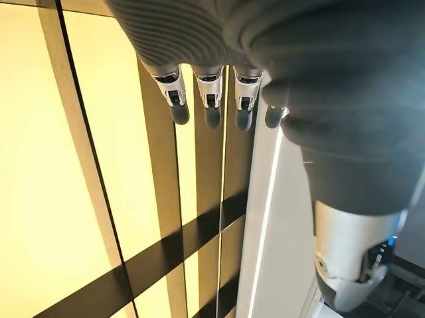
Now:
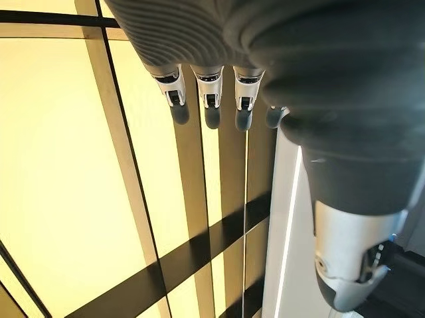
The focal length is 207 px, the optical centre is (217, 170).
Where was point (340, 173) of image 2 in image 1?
on the gripper
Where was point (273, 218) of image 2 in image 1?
[250, 216]
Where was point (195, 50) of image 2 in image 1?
on the gripper
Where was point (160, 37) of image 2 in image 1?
on the gripper
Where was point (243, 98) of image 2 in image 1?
on the gripper
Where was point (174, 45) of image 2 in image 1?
on the gripper
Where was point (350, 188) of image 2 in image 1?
on the gripper
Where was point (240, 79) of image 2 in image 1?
on the gripper
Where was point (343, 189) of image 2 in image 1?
on the gripper
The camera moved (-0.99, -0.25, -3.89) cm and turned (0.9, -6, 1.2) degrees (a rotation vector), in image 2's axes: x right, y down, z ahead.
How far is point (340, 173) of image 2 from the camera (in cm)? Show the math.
Same point in image 1: it moves with the camera, so can't triangulate
Depth ~ 6.2 cm
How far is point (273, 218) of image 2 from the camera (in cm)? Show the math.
Same point in image 1: (250, 216)
Lens distortion: small
Without the rotation = (250, 216) rotated by (-0.9, 6, -1.2) degrees = (274, 220)
Disparity in y = 220 - 218 = 2 px, too small to triangulate
Depth ~ 100.2 cm
